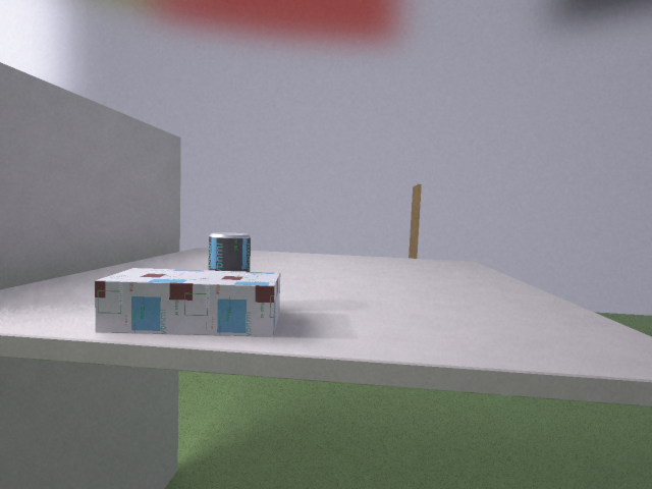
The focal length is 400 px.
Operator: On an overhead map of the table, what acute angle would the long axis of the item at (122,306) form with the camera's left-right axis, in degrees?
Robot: 3
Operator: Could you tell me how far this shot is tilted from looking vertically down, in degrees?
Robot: 85
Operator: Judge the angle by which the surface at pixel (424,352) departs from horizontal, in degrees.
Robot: 0
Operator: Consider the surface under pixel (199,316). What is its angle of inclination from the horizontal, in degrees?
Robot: 90
